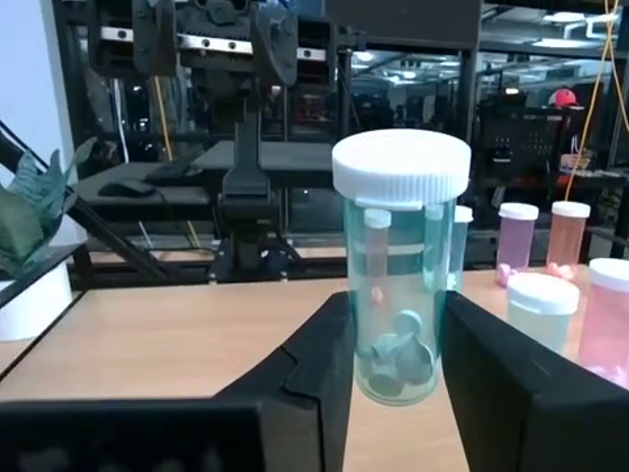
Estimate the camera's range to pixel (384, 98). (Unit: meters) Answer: 3.567 meters.
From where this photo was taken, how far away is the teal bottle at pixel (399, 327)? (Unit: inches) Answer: 3.7 inches.
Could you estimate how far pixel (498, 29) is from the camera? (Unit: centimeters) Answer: 328.0 centimeters.
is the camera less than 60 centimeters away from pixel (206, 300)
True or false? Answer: True.
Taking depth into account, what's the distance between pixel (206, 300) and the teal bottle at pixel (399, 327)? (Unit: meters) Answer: 0.224 meters.
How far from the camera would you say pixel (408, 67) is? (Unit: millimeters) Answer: 3464 millimeters.
